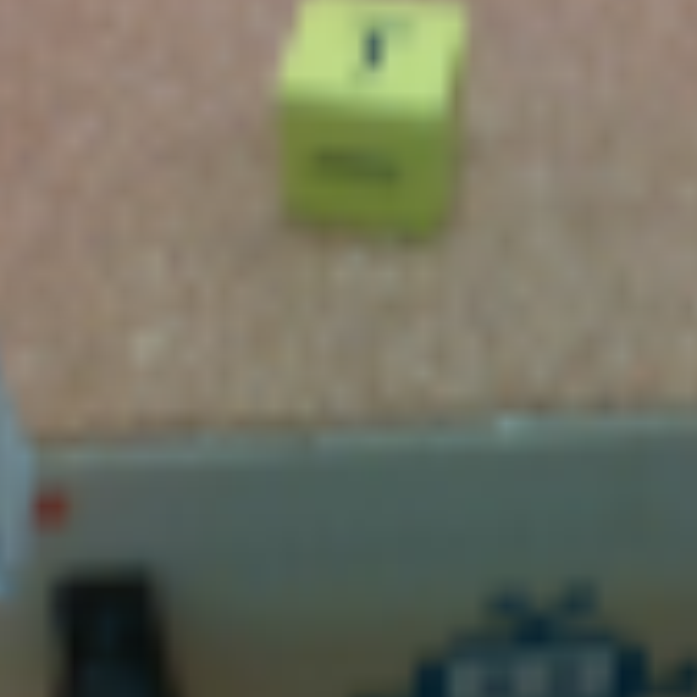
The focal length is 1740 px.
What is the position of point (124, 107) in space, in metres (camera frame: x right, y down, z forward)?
(-0.049, -0.053, 0.395)

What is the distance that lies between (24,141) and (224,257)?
0.055m

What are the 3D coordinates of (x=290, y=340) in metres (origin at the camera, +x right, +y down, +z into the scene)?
(-0.012, -0.002, 0.354)

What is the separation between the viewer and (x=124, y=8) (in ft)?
1.364

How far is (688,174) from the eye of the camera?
38.4cm

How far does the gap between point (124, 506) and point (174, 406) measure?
2.6 cm

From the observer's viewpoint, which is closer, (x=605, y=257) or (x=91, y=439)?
(x=91, y=439)

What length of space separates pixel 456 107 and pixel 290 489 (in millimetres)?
86

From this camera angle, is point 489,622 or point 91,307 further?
point 489,622

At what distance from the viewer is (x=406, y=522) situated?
36.9 centimetres

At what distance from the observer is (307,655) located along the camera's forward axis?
0.404 m

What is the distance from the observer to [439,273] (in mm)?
366

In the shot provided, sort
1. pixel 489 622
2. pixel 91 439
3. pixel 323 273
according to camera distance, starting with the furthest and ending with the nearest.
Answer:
pixel 489 622 > pixel 323 273 > pixel 91 439

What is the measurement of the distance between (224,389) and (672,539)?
0.108 meters

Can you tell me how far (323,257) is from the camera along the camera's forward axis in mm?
368

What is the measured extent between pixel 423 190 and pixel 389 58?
27mm

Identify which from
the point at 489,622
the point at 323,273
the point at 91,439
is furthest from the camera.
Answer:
the point at 489,622

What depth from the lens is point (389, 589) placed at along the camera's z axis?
15.22 inches

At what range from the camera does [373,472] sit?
1.163 feet

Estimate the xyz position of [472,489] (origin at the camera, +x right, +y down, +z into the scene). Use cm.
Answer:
(2.6, 2.9, 36.1)

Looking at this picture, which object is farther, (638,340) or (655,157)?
(655,157)

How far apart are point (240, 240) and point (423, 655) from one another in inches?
4.33

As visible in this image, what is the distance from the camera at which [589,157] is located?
0.387 metres
